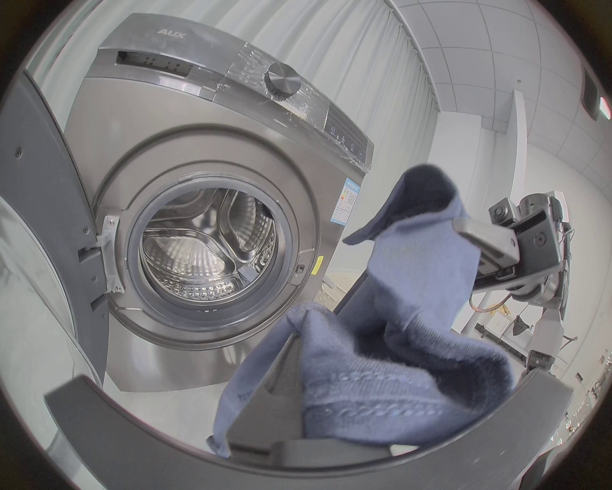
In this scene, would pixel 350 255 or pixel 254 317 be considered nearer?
pixel 254 317

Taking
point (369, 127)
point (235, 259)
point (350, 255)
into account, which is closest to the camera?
point (235, 259)

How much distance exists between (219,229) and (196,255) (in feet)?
0.416

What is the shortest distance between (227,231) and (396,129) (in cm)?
167.2

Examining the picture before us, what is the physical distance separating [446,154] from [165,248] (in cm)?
313.9

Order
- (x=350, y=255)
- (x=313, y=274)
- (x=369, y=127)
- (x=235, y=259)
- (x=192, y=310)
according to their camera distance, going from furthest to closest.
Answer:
(x=350, y=255) → (x=369, y=127) → (x=235, y=259) → (x=313, y=274) → (x=192, y=310)

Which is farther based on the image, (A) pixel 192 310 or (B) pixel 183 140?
(A) pixel 192 310

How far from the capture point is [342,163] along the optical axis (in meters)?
0.341

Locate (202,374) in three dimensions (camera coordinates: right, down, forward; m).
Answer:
(-0.291, 0.369, 0.343)

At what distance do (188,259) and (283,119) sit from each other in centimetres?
51.7

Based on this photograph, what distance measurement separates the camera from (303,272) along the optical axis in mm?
422

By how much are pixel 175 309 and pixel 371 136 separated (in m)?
1.496

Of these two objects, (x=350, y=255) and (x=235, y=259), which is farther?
(x=350, y=255)

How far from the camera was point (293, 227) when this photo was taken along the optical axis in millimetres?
353

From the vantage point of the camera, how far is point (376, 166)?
1.272 meters

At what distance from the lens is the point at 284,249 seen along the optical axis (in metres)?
0.360

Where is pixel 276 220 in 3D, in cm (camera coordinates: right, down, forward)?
(-5.6, -4.6, 31.5)

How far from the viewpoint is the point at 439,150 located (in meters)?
1.843

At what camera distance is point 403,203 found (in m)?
0.100

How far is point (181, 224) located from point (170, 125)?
381mm

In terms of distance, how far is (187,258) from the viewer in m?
0.492

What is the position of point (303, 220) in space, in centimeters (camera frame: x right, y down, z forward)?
(-0.5, -5.0, 36.1)

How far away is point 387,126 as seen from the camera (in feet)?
3.793
